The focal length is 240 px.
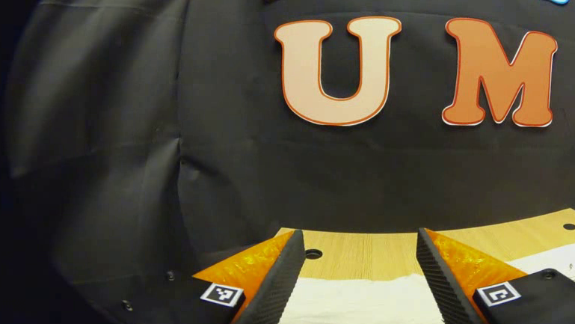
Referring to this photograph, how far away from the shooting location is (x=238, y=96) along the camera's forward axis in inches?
26.87

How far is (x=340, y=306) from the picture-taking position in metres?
0.423

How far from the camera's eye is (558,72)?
10.46 inches

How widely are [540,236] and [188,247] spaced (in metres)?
1.085

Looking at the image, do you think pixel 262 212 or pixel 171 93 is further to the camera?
pixel 262 212

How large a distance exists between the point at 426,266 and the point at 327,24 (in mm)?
608

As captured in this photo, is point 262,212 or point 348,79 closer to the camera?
point 348,79

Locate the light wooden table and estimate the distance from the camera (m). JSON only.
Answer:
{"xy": [361, 249], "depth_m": 0.659}

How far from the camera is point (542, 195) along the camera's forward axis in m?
0.416

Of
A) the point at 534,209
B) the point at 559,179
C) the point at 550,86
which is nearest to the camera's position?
the point at 550,86

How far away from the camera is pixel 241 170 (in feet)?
2.424

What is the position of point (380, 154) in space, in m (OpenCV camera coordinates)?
(0.239, -0.019, 0.586)

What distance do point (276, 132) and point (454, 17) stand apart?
1.977 ft

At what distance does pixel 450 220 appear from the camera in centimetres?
58.3

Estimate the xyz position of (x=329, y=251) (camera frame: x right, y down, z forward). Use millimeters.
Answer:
(108, 311, 674)

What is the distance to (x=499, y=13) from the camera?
0.979ft

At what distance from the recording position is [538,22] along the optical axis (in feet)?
0.803

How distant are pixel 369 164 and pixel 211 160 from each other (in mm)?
457
